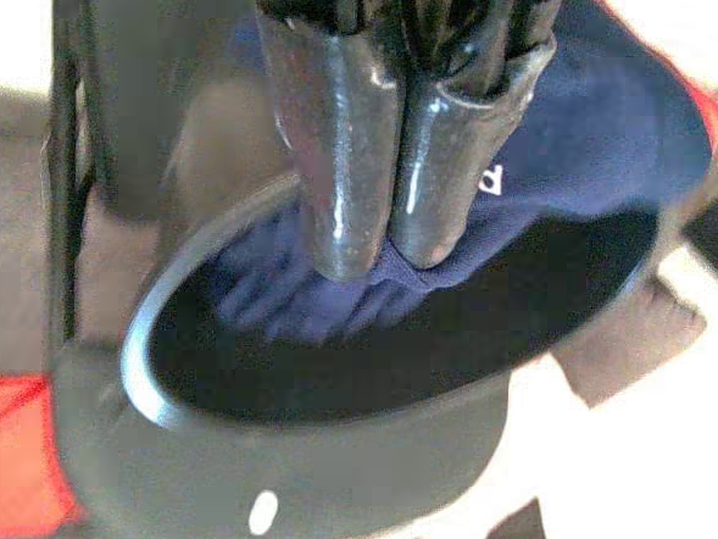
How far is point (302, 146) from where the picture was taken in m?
0.065

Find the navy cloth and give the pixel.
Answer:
(584, 137)

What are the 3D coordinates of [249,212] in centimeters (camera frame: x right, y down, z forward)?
(-3.3, -1.7, 14.5)

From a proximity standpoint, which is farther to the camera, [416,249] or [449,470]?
[449,470]

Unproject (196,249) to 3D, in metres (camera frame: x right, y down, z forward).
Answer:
(-0.053, -0.007, 0.160)

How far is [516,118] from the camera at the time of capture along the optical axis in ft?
0.213

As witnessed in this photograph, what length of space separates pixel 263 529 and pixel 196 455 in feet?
0.261

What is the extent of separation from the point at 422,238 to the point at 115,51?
362 millimetres

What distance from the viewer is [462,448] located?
460 millimetres

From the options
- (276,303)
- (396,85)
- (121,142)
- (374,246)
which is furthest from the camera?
(121,142)

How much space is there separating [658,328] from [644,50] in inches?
31.11

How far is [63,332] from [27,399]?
28.1cm

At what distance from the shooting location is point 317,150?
64 mm

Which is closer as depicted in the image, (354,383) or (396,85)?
(396,85)

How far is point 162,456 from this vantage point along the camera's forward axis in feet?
1.130

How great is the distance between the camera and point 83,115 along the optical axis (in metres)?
0.389

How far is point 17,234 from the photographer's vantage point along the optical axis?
481mm

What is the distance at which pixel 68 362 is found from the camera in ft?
1.071
